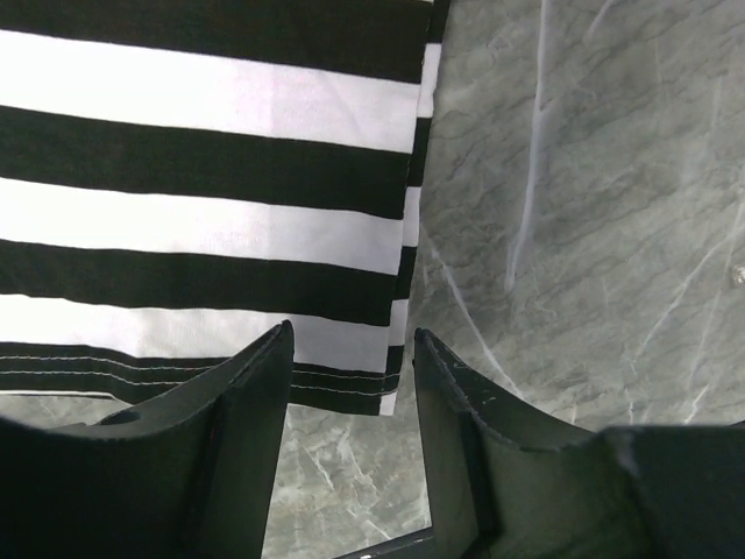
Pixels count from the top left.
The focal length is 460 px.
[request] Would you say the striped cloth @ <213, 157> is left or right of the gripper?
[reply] left
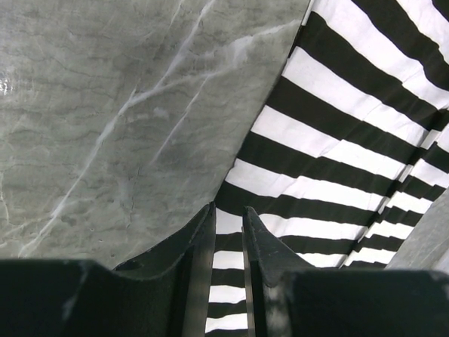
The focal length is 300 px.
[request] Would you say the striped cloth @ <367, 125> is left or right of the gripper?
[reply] right
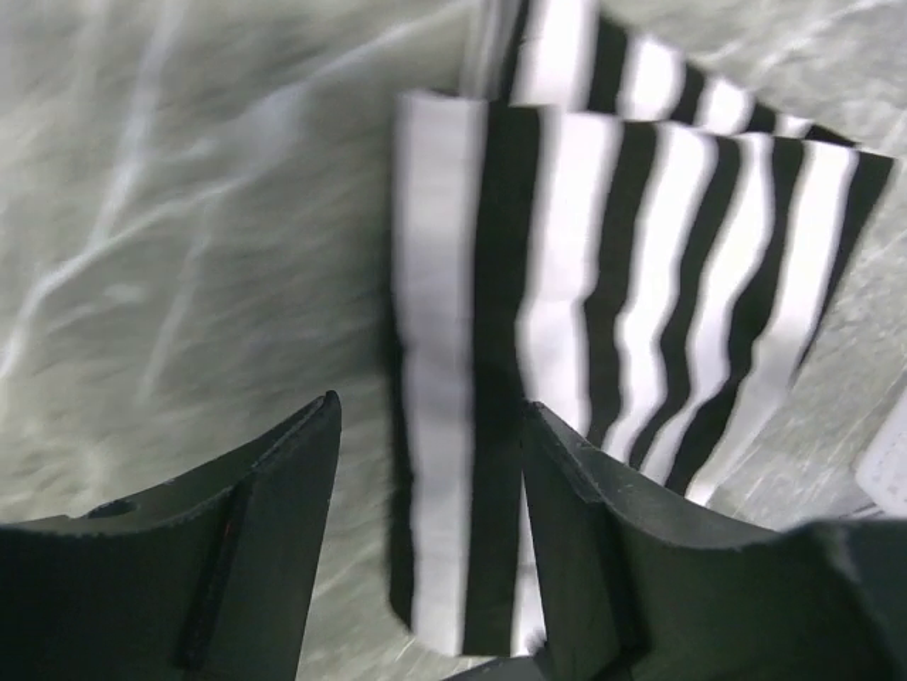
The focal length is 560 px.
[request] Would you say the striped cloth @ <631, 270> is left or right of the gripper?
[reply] right
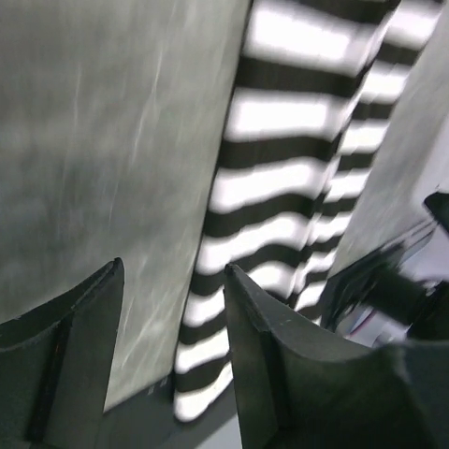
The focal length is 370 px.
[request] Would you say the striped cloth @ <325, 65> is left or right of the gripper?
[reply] right
